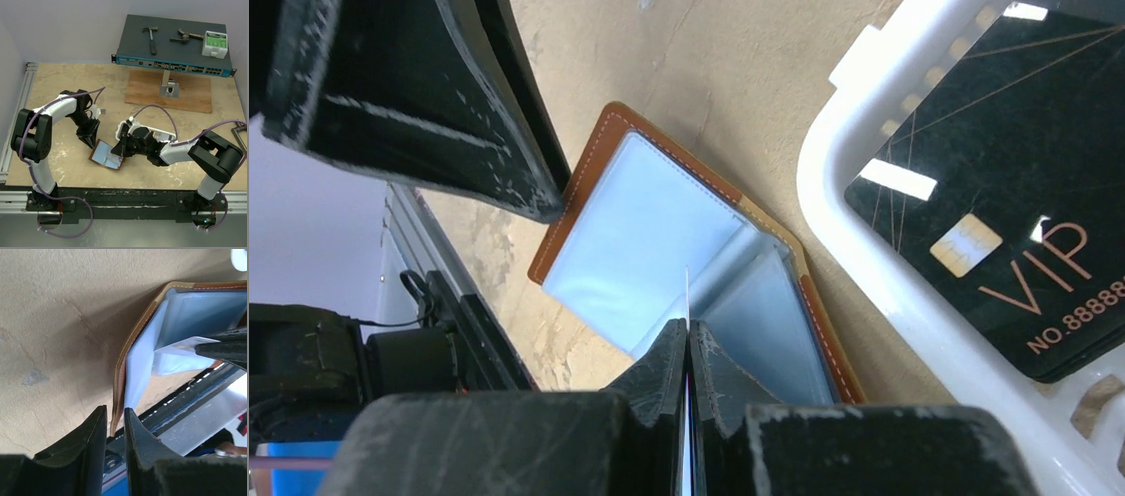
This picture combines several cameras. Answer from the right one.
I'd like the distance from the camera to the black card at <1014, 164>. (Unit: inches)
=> 3.3 inches
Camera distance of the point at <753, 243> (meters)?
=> 0.148 meters
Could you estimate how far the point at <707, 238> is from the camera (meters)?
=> 0.157 meters
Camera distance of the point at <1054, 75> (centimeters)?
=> 8.0 centimeters
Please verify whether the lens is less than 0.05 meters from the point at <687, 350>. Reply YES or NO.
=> NO
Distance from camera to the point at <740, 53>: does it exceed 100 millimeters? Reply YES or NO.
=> YES
